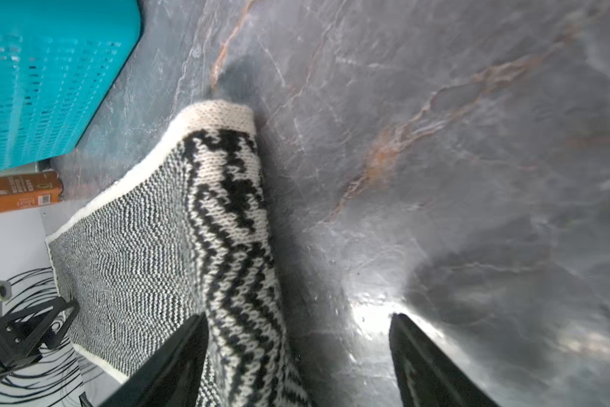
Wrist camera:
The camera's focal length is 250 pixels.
Would panning the wrist camera slightly right bring the basket @ (47, 22) nearer the image centre?
No.

If the camera were level and pointing due north, would the cloth @ (162, 252) be toward the east or west?
West.

